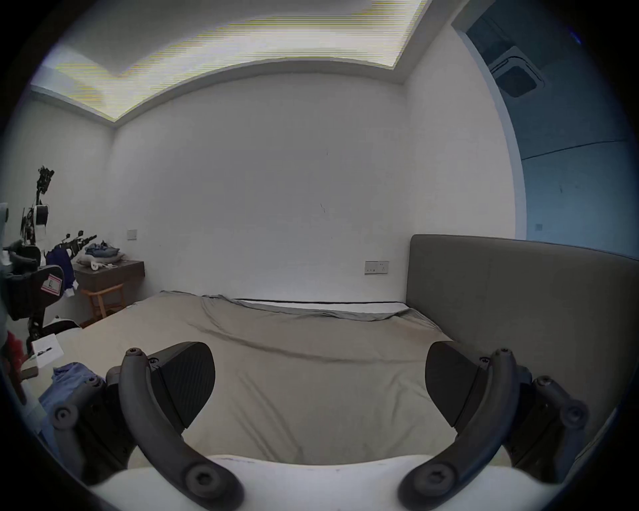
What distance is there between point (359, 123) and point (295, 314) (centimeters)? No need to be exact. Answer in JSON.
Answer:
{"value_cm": 143}
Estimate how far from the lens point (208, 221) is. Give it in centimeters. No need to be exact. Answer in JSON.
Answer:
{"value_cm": 124}
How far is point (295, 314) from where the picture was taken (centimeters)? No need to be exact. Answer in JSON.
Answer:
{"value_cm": 111}
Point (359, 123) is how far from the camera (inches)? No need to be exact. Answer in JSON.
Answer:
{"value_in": 47}
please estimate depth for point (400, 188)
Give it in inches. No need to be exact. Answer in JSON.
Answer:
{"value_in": 50}
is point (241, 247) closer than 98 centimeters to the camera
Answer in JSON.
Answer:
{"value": false}
